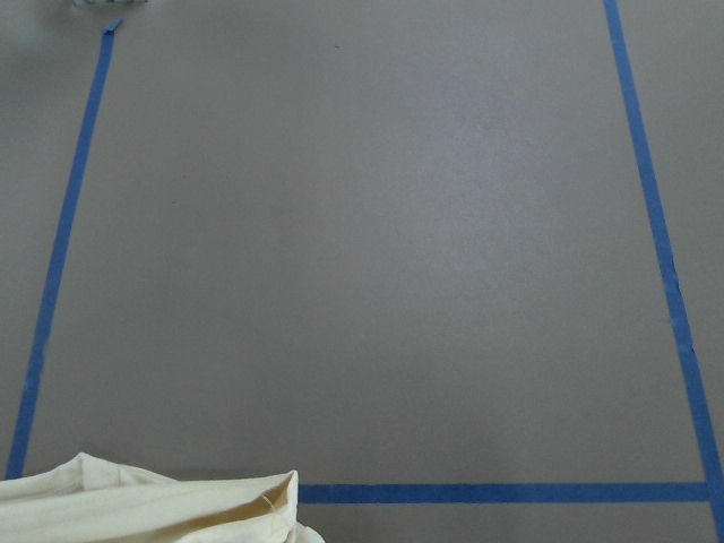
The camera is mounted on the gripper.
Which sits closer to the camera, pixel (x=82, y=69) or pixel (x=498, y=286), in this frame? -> Pixel (x=498, y=286).
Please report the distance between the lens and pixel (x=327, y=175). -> 0.37 m.
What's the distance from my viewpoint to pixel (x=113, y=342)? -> 0.33 m.
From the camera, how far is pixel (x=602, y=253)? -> 0.34 m.
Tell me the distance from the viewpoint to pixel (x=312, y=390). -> 0.31 m.
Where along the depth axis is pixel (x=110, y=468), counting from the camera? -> 0.29 m.
